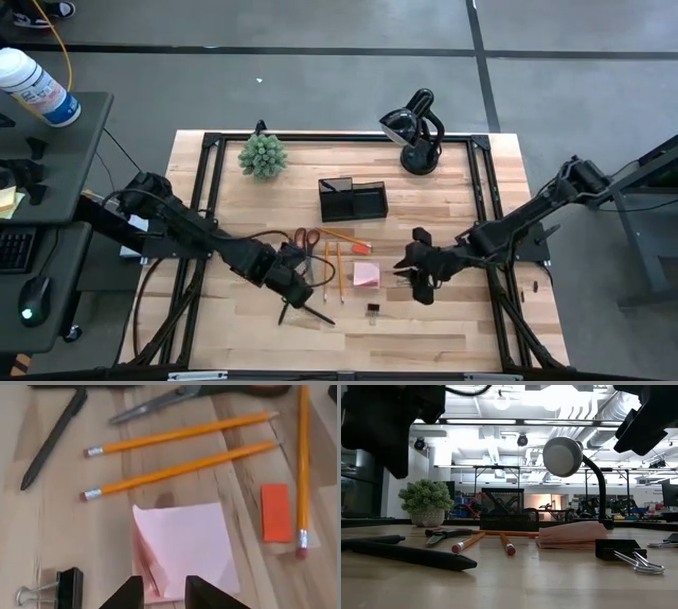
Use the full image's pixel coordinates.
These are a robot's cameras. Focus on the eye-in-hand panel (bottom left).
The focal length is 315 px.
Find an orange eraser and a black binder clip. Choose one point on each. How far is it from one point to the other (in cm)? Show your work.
Orange eraser: pixel (275, 511), depth ≈ 24.5 cm
Black binder clip: pixel (66, 591), depth ≈ 24.1 cm
Difference in the image plane ≈ 17.4 cm
Depth difference = 24.5 - 24.1 = 0.4 cm
Straight-line distance = √(difference in the image plane² + depth difference²) = √(17.4² + 0.4²) = 17.4 cm
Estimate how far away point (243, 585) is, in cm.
22.7
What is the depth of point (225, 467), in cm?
27.7
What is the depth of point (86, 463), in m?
0.31
